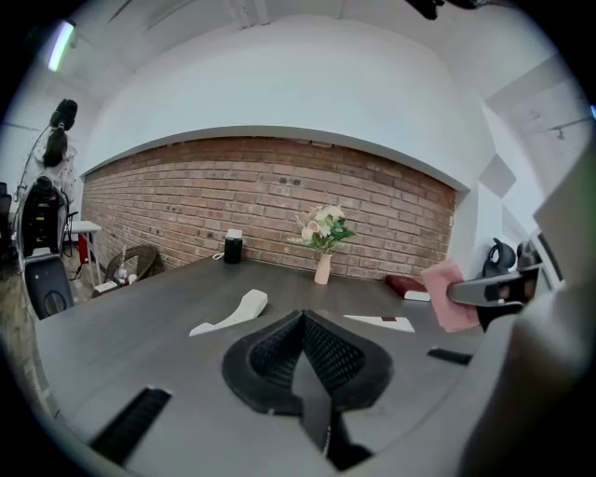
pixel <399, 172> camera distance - 66 centimeters
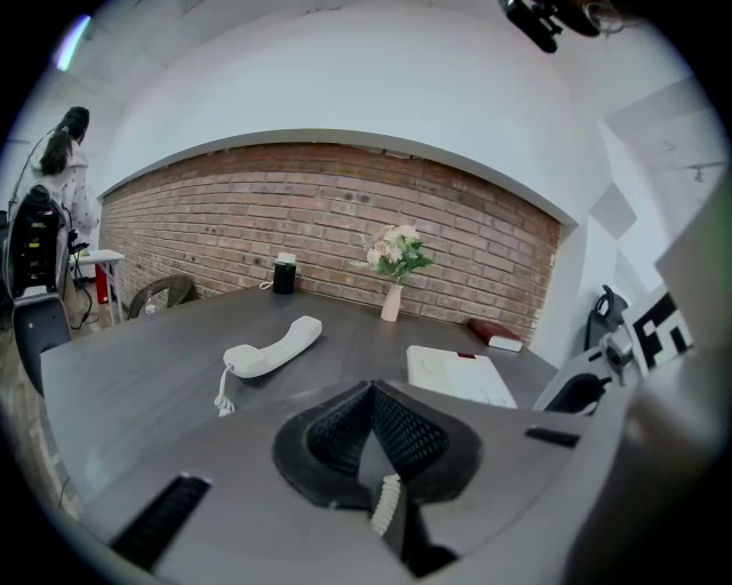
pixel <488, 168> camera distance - 51 centimeters
